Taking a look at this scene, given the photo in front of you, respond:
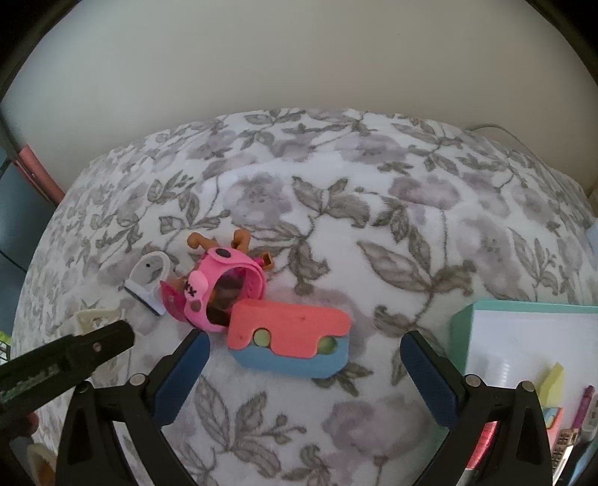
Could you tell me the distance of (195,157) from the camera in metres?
0.26

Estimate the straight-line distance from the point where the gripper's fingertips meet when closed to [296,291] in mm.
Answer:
35

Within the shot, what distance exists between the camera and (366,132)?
23.3 cm

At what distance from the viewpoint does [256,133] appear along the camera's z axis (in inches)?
10.32

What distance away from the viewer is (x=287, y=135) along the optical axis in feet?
0.81

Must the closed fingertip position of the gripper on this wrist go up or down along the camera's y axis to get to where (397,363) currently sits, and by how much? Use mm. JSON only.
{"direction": "down", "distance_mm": 27}

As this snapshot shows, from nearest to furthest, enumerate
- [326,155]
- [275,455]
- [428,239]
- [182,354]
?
[182,354] < [275,455] < [428,239] < [326,155]

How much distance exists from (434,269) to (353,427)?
0.12 metres

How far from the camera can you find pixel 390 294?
148 mm

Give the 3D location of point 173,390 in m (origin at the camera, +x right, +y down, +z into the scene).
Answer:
(-0.049, 0.047, 0.067)

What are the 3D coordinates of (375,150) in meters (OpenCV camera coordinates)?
(0.077, -0.120, 0.215)

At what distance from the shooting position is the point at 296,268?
0.17 meters

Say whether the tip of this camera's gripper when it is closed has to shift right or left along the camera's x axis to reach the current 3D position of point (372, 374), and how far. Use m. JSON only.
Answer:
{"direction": "right", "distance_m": 0.042}

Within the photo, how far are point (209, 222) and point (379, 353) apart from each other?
17.9 centimetres

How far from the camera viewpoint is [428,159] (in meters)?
0.20

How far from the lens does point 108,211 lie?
256mm

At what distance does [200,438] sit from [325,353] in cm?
11.4

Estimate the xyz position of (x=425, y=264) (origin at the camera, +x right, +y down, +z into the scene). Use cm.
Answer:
(9.1, 0.0, 15.3)

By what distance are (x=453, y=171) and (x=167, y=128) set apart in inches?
20.42

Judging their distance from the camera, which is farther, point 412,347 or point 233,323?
point 233,323

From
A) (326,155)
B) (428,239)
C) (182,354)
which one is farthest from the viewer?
(326,155)

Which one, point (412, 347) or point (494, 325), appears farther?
point (494, 325)

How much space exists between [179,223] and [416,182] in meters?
0.24

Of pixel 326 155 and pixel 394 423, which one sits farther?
pixel 326 155

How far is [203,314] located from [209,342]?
0.01 metres

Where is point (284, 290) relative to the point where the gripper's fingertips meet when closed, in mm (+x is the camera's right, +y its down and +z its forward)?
(-14, -18, 31)

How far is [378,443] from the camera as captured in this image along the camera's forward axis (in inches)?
4.12
